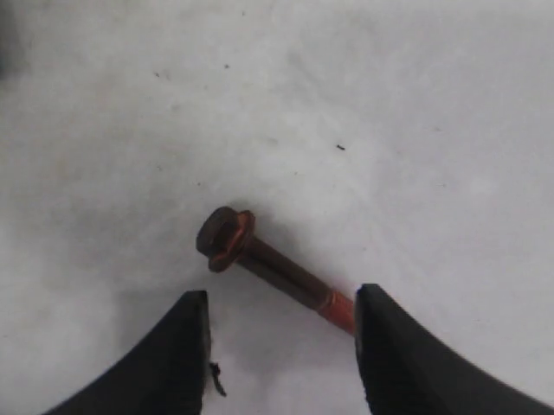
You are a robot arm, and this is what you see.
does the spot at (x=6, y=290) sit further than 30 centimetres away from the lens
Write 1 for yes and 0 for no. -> 0
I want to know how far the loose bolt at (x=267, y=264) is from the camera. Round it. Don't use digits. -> Fourteen centimetres.
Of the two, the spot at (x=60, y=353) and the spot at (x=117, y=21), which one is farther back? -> The spot at (x=60, y=353).
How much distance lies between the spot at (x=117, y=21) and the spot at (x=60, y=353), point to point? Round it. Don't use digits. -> Eleven centimetres.
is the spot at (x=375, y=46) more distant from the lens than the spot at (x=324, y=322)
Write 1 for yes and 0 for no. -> 0
